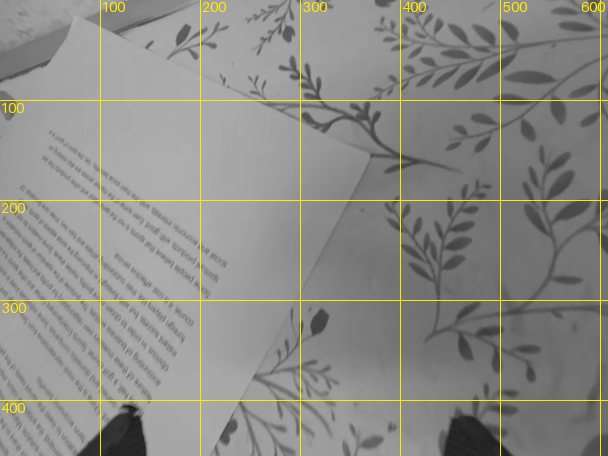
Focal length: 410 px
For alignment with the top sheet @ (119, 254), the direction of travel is left.
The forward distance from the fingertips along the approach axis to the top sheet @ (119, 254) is 0.100 m.
